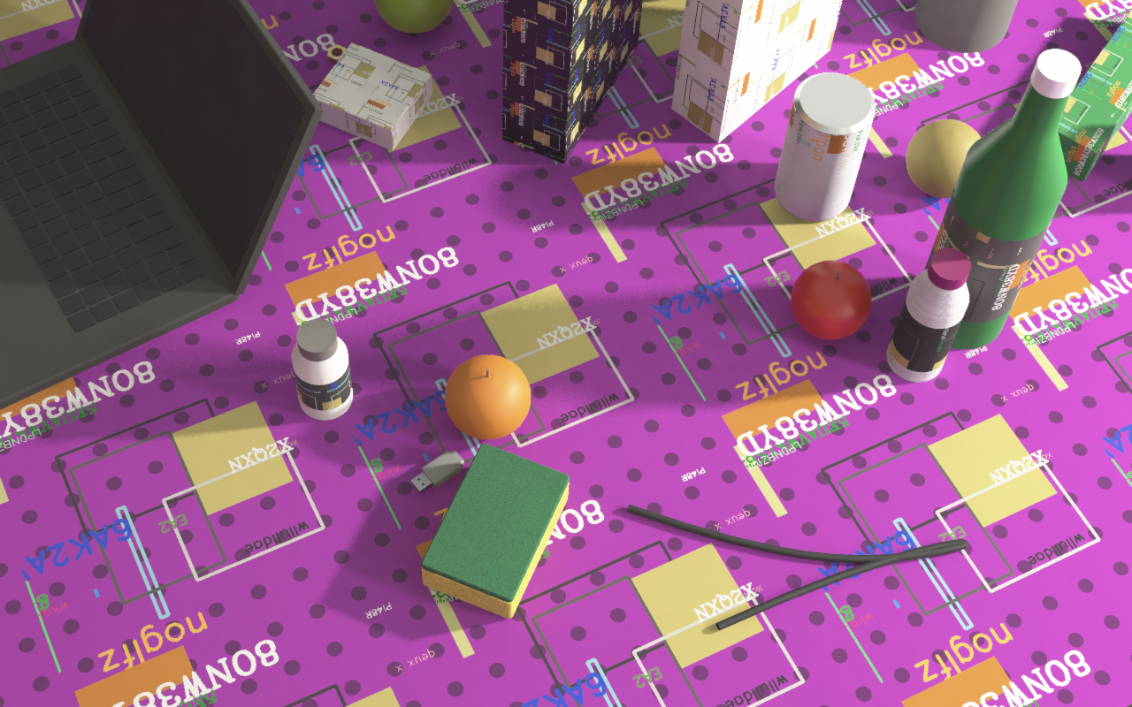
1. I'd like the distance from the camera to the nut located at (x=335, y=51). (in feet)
5.1
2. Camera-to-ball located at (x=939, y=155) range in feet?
4.8
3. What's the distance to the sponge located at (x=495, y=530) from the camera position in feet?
4.2
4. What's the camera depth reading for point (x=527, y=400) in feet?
4.4
